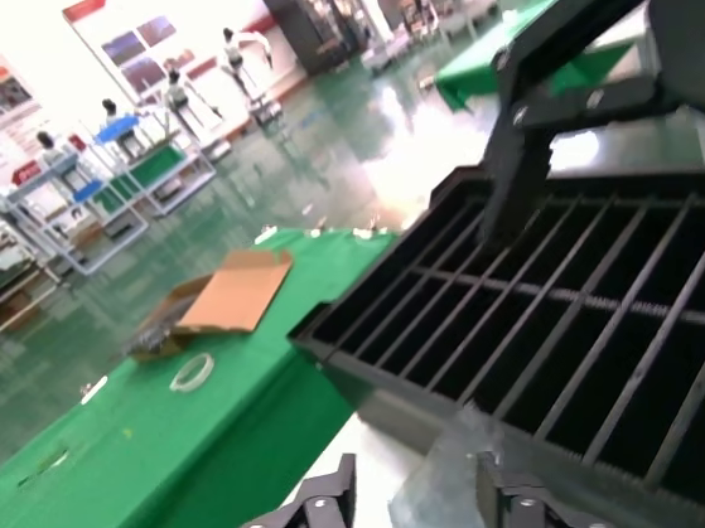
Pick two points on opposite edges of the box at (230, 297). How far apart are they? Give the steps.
Real size: about 42.7 cm
Edges: (135, 357), (291, 260)
Apparent size = sqrt((291 - 135)^2 + (357 - 260)^2) = 184 px
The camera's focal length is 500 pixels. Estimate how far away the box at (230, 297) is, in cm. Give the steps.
Distance from the camera = focal length * real size / apparent size = 500 * 42.7 / 184 = 116.0 cm
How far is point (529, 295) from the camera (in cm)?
46.9
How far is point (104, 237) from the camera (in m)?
5.975
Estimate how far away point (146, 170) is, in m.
5.811
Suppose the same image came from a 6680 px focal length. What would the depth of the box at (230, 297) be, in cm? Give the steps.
Distance from the camera = focal length * real size / apparent size = 6680 * 42.7 / 184 = 1550.2 cm
